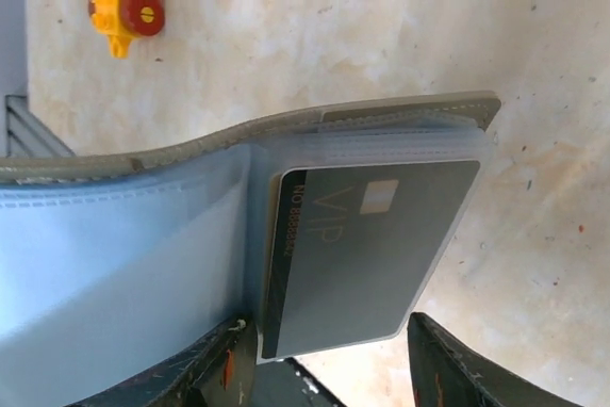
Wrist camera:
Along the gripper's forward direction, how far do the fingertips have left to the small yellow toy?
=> 24.6cm
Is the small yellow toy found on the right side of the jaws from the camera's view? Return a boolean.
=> false
